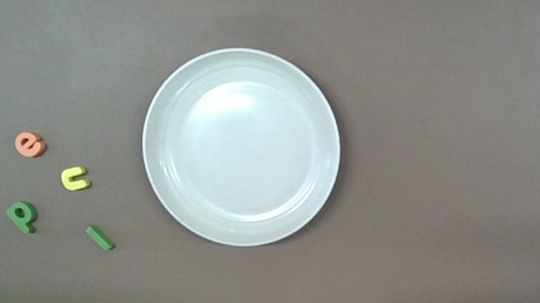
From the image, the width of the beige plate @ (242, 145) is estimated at 7.9 in.
